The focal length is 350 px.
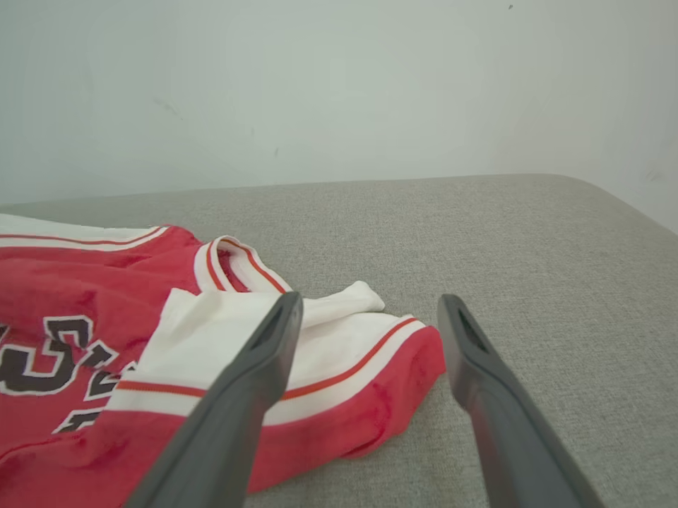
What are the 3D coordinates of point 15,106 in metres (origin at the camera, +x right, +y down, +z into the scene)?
(-0.505, -0.231, 0.565)

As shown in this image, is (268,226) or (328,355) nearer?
(328,355)

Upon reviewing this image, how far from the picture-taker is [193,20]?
0.50m

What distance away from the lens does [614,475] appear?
13.9 centimetres

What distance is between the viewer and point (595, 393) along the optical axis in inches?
6.62

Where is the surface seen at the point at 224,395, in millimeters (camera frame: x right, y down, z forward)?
(-23, 29, 73)

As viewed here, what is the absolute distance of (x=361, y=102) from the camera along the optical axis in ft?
1.82

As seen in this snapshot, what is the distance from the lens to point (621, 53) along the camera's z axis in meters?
0.51

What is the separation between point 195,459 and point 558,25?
2.229 ft

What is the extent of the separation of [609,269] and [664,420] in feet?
0.42

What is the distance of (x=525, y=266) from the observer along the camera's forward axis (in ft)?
0.83

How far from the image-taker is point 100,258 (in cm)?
24.6

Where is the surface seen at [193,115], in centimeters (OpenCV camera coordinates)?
(-23.0, -21.9, 57.0)

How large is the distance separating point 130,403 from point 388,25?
21.63 inches

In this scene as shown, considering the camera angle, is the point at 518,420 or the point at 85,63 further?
the point at 85,63

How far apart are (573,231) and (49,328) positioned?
1.280 ft

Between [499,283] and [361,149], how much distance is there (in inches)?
16.37

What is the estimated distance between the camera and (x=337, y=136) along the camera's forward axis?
1.917 feet

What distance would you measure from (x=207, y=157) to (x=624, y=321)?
1.981 feet

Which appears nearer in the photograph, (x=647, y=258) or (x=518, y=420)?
(x=518, y=420)

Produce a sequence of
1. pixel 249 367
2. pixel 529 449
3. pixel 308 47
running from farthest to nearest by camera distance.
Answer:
pixel 308 47 > pixel 249 367 > pixel 529 449

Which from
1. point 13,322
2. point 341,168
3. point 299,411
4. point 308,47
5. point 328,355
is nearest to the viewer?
point 299,411

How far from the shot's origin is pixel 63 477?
5.77 inches
